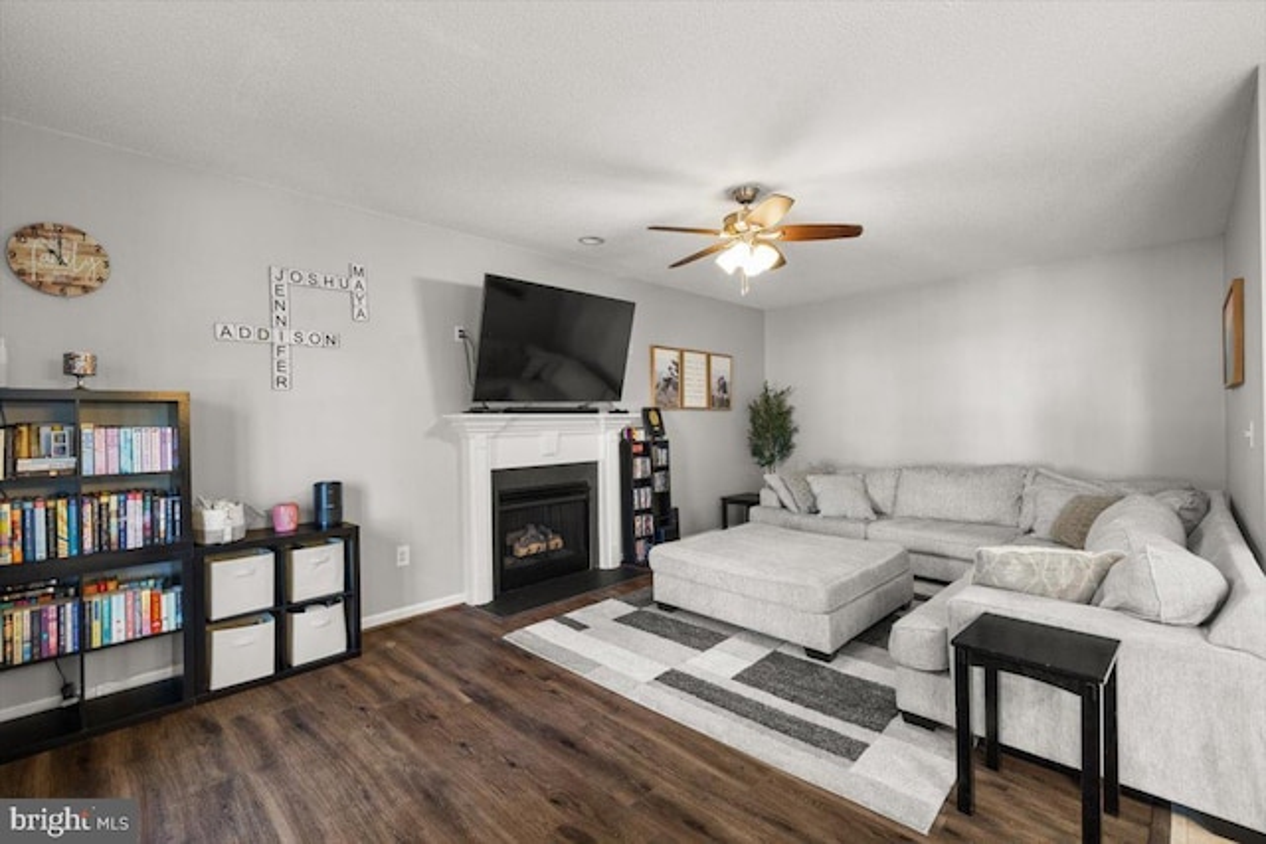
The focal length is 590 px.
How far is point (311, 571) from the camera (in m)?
3.057
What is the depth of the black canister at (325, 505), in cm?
323.6
